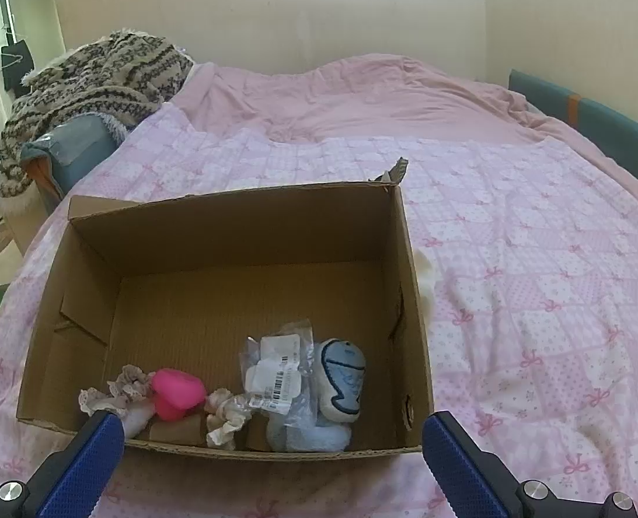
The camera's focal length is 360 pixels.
(1) Any bright pink soft toy in view?
Solution: Yes.
(2) What's the range from the camera to the point at <511, 407>? Measure in inches.
Solution: Approximately 10.7 inches.
(3) Where in the image do you see a knitted patterned blanket, and how far from the camera (in inches)?
Solution: <103, 71>, 30.2 inches
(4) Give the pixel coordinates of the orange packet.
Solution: I can't answer that: there isn't an orange packet in the photo.
(5) If I'm looking through this camera, how far away is the point at <202, 416>? Measure in inches.
Solution: The camera is 9.9 inches from the point at <202, 416>.
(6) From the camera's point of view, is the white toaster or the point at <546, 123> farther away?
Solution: I can't answer that: there isn't a white toaster in the photo.
(7) From where this photo was taken, how far away is the cream scrunchie @ <227, 413>? Measure in inches.
Solution: The depth is 9.1 inches.
